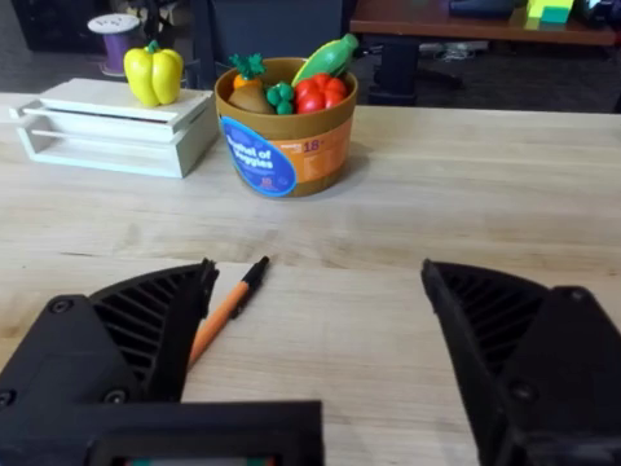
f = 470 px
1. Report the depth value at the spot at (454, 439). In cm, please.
29.1 centimetres
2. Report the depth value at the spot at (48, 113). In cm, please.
52.4 centimetres
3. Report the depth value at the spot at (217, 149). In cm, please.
54.9 centimetres
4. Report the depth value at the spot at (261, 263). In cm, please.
39.7 centimetres
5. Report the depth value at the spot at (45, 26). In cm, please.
290.1 centimetres
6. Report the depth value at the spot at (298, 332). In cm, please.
35.3 centimetres
